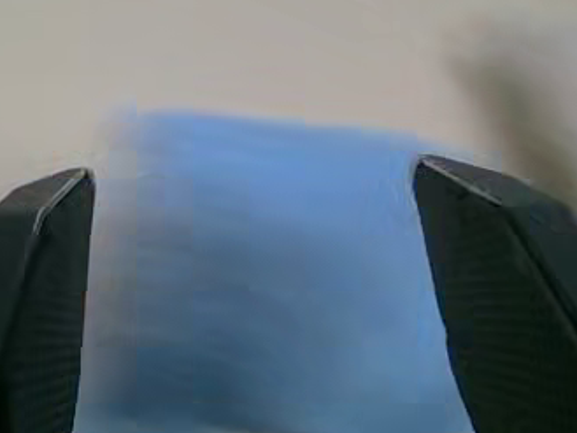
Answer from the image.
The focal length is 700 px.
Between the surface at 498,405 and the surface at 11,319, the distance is 5 centimeters.
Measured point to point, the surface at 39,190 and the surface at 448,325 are 6 centimeters apart.
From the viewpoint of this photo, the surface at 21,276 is 7 centimeters away.
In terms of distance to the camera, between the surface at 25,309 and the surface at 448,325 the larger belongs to the surface at 448,325.
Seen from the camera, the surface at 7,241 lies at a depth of 7 centimeters.
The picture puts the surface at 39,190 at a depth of 8 centimeters.
